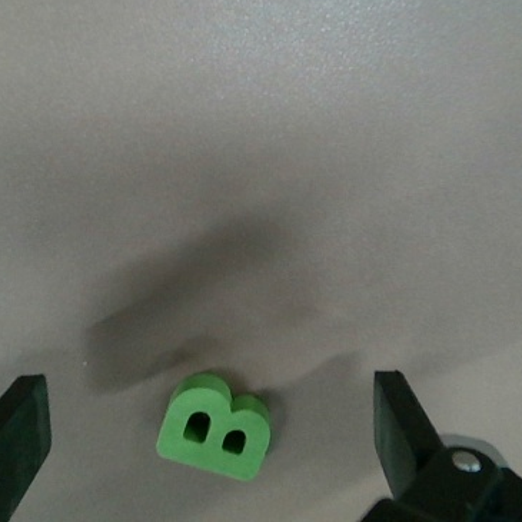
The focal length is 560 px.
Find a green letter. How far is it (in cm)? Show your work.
Location: (219, 435)
Endpoints: (167, 409), (269, 443)
Apparent size = √((269 − 167)² + (443 − 409)²) = 108 px
Physical size ≈ 3.1 cm
Depth = focal length × physical size ÷ apparent size = 560 × 3.1 ÷ 108 = 16.1 cm
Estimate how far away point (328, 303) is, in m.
0.162
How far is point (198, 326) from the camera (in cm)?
16.2
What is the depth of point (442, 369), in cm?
16.7
